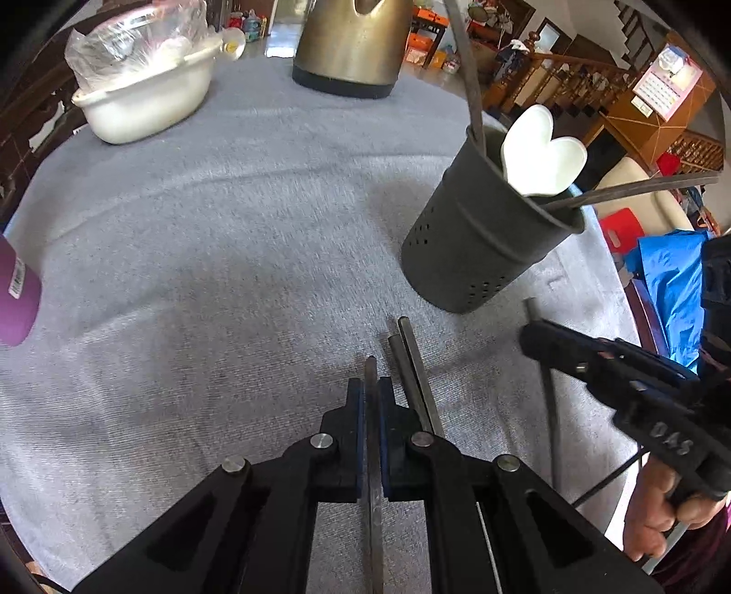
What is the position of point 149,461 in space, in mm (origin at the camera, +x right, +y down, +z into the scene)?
(-110, 75, 96)

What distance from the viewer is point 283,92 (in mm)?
265

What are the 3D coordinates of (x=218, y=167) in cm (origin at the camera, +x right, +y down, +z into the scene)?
(-12.0, -12.0, 18.5)

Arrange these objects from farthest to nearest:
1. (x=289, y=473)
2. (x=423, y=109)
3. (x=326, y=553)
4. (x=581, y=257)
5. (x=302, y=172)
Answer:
(x=423, y=109) → (x=581, y=257) → (x=302, y=172) → (x=326, y=553) → (x=289, y=473)

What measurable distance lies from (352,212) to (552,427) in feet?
0.737

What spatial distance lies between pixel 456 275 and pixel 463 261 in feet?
0.041

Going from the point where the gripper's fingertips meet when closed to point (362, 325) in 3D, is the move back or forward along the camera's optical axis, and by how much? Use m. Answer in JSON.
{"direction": "forward", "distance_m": 0.031}

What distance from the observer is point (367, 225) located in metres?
0.195

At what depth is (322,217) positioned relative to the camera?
188 millimetres

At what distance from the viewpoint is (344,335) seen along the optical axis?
6.14 inches

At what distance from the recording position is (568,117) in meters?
1.908

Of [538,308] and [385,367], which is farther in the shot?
[538,308]

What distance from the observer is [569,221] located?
0.118 meters

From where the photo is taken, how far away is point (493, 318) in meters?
0.192

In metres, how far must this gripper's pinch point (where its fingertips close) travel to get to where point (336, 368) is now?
0.023

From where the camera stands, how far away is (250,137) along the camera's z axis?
20.9 centimetres

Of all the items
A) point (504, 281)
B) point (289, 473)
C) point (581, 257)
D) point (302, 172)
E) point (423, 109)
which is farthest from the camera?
point (423, 109)

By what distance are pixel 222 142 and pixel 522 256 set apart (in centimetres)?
25.7

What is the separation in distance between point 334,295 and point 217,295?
6.9cm

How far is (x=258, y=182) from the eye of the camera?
187 millimetres

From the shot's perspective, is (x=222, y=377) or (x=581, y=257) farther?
(x=581, y=257)

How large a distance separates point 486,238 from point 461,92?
3.565 metres

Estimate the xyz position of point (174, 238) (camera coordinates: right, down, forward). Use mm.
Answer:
(-126, -50, 150)

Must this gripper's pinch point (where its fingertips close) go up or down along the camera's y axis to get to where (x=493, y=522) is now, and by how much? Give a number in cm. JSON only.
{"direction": "down", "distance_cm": 2.2}

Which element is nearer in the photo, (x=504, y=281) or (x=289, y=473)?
(x=289, y=473)

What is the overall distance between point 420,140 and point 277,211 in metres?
0.204

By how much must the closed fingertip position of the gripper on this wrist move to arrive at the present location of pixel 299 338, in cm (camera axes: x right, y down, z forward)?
(-3.5, -2.1, 1.8)
